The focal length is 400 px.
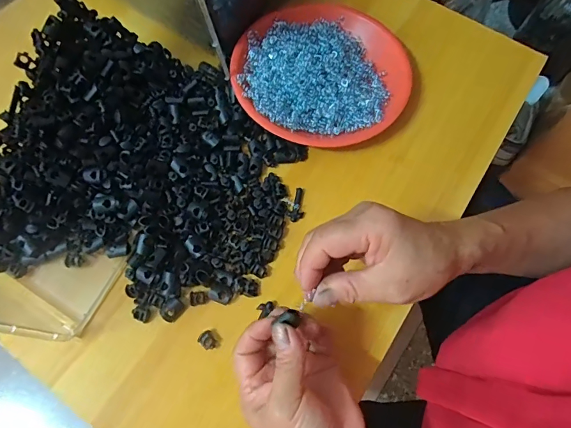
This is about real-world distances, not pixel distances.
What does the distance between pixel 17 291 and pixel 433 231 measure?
1.176 ft

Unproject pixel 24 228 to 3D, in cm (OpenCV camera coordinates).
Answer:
(-24.0, 1.3, 37.3)

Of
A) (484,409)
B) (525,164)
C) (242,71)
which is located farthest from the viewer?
(525,164)

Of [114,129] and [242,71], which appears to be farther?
[242,71]

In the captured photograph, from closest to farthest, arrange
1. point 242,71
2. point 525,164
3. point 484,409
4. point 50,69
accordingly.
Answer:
point 484,409 → point 50,69 → point 242,71 → point 525,164

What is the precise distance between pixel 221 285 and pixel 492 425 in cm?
22.8

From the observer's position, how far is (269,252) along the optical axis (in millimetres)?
377

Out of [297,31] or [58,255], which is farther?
[297,31]

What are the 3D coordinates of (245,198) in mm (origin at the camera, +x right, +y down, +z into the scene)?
(-39, -16, 393)

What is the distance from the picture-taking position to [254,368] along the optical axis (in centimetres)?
29.6

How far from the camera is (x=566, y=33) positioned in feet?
2.982

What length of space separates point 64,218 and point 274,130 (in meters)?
0.213

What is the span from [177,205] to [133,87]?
0.441 ft

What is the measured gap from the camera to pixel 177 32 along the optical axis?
0.467 metres

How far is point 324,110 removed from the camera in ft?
1.357

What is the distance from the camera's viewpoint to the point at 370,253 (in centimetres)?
25.9

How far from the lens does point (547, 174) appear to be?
0.880 m

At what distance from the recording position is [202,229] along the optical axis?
372mm

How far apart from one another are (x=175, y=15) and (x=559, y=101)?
1073 mm

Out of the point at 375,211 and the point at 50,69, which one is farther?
the point at 50,69

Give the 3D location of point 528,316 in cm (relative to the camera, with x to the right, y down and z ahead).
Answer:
(16.1, 6.7, 26.1)

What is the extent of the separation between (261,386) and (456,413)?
13.3 centimetres

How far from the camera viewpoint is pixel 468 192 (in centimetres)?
44.3
